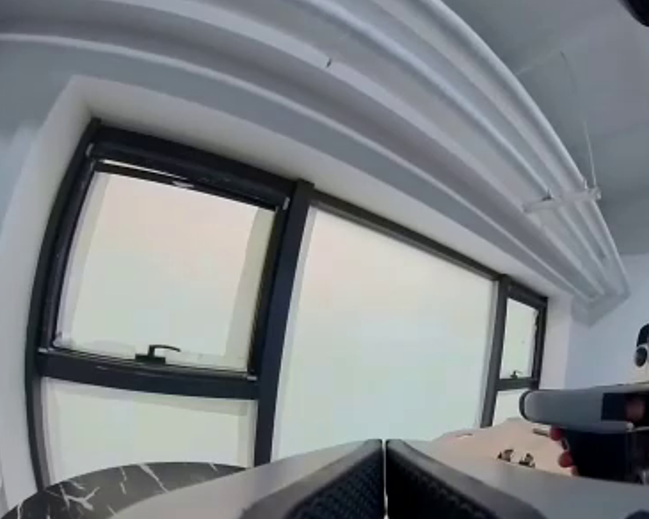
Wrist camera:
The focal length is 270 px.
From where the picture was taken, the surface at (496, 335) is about 1694 millimeters away.
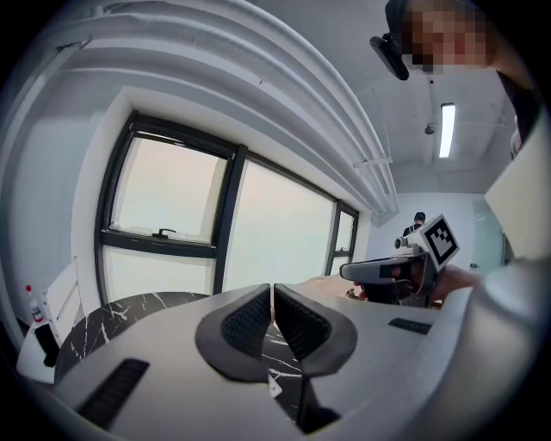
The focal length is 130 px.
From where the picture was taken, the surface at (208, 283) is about 966 millimeters away.
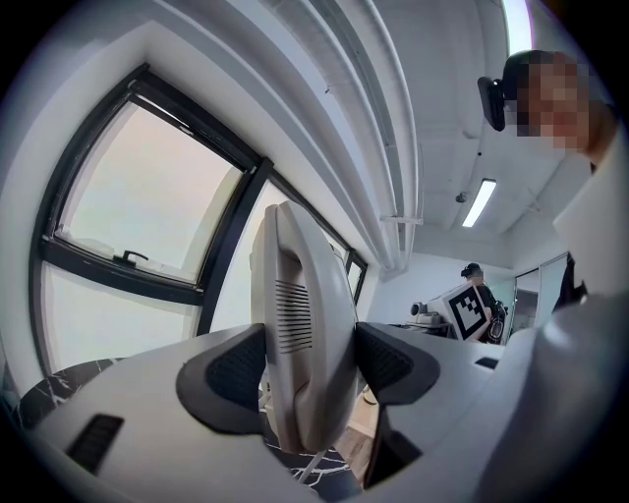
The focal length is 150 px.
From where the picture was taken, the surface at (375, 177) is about 946 millimeters away.
